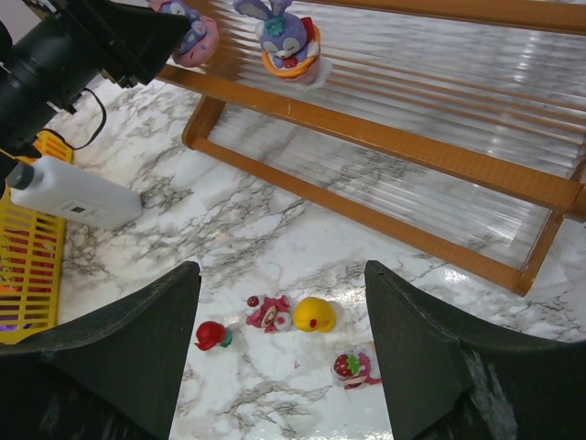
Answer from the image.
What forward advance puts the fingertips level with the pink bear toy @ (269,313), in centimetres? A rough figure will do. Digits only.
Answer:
10
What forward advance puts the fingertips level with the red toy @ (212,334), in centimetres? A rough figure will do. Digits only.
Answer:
10
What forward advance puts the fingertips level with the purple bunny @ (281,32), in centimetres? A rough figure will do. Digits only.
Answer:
20
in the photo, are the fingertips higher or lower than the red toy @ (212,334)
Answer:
higher
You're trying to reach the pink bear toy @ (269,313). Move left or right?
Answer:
left
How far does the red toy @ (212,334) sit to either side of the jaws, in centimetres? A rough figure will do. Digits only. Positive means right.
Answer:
-9
